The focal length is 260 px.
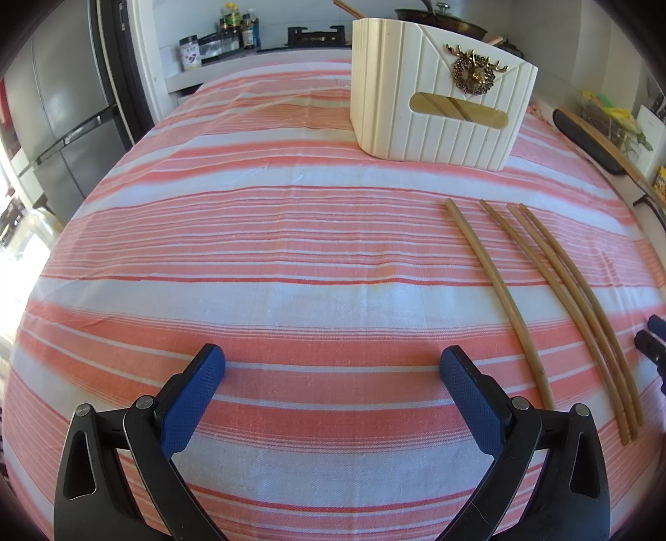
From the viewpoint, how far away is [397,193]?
17.4cm

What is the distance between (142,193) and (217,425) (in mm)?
218

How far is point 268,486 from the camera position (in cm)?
7.6

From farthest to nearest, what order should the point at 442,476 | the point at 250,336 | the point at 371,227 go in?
the point at 371,227, the point at 250,336, the point at 442,476

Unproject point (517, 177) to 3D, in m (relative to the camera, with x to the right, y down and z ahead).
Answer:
(0.196, -0.104, 0.203)

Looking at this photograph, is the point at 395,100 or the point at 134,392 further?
the point at 395,100

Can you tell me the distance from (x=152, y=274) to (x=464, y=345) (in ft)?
0.604

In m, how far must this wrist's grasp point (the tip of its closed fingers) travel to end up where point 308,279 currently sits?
0.035

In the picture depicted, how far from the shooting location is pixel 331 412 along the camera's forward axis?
0.315 ft

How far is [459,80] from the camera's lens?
0.134 meters

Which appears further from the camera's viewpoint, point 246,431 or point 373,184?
point 373,184

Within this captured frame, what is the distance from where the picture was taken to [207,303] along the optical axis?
0.410 feet

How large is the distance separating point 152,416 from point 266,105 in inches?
14.54

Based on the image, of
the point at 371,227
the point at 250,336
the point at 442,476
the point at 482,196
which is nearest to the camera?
the point at 442,476

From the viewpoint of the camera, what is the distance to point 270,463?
8.2cm

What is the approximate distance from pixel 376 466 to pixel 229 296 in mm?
108

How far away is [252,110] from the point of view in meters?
0.281

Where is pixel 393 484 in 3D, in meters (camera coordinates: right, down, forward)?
(0.025, 0.084, 0.076)

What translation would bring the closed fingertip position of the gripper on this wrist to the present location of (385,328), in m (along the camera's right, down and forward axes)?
(0.026, -0.010, -0.013)

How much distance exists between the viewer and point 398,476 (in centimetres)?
7.8

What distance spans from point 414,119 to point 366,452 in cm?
22.0

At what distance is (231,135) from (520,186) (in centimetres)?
30.8

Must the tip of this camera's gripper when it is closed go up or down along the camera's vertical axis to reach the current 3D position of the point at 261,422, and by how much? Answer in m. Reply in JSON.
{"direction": "down", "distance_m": 0.027}

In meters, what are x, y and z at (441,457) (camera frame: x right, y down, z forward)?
(0.047, 0.077, 0.081)

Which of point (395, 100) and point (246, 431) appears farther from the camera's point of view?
point (395, 100)

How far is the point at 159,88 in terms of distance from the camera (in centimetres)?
43.8

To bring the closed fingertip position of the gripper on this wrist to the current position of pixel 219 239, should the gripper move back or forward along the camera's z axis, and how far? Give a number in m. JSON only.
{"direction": "forward", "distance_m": 0.020}
